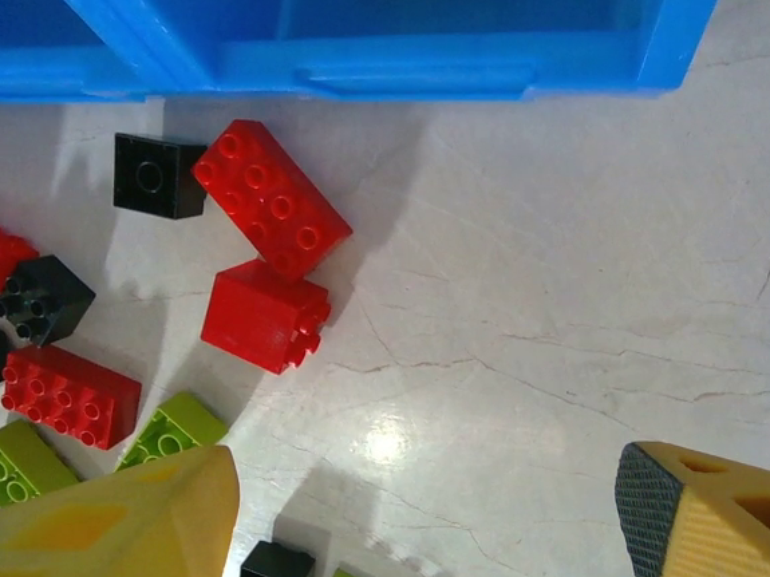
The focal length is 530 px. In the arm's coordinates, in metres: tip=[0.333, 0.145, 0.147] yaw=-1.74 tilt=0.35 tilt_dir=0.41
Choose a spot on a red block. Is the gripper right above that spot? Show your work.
Red block: pixel (60, 390)
Where the gripper would land: (487, 304)
Offset right in the picture ~ -0.207 m
Offset up in the picture ~ -0.047 m
Picture right, in the arm's axes = (cos(yaw), sin(yaw)) = (cos(-1.74), sin(-1.74)) = (-0.168, -0.986)
Picture up, in the arm's axes = (-sin(yaw), cos(yaw)) = (0.986, -0.168)
Move = offset right * picture right + offset up * picture up = -0.207 * (-0.168, -0.986) + (-0.047) * (0.986, -0.168) = (-0.012, 0.212) m
New position = tip + move = (0.333, 0.145) + (-0.012, 0.212) = (0.321, 0.357) m
Length of the move = sqrt((-0.012)**2 + 0.212**2) = 0.212 m
Lined up (within 0.02 m)? 0.212 >= 0.02, so no
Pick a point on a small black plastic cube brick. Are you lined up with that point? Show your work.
Small black plastic cube brick: pixel (153, 178)
Where the gripper would land: (487, 304)
Offset right in the picture ~ -0.139 m
Offset up in the picture ~ 0.054 m
Picture right, in the arm's axes = (cos(yaw), sin(yaw)) = (cos(-1.74), sin(-1.74)) = (-0.168, -0.986)
Picture up, in the arm's axes = (-sin(yaw), cos(yaw)) = (0.986, -0.168)
Move = offset right * picture right + offset up * picture up = -0.139 * (-0.168, -0.986) + 0.054 * (0.986, -0.168) = (0.077, 0.128) m
New position = tip + move = (0.333, 0.145) + (0.077, 0.128) = (0.410, 0.273) m
Length of the move = sqrt(0.077**2 + 0.128**2) = 0.149 m
Lined up (within 0.02 m)? 0.149 >= 0.02, so no
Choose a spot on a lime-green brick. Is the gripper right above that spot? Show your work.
Lime-green brick: pixel (180, 426)
Where the gripper would land: (487, 304)
Offset right in the picture ~ -0.141 m
Offset up in the picture ~ -0.060 m
Picture right, in the arm's axes = (cos(yaw), sin(yaw)) = (cos(-1.74), sin(-1.74)) = (-0.168, -0.986)
Picture up, in the arm's axes = (-sin(yaw), cos(yaw)) = (0.986, -0.168)
Move = offset right * picture right + offset up * picture up = -0.141 * (-0.168, -0.986) + (-0.060) * (0.986, -0.168) = (-0.035, 0.149) m
New position = tip + move = (0.333, 0.145) + (-0.035, 0.149) = (0.298, 0.294) m
Length of the move = sqrt((-0.035)**2 + 0.149**2) = 0.153 m
Lined up (within 0.02 m)? 0.153 >= 0.02, so no
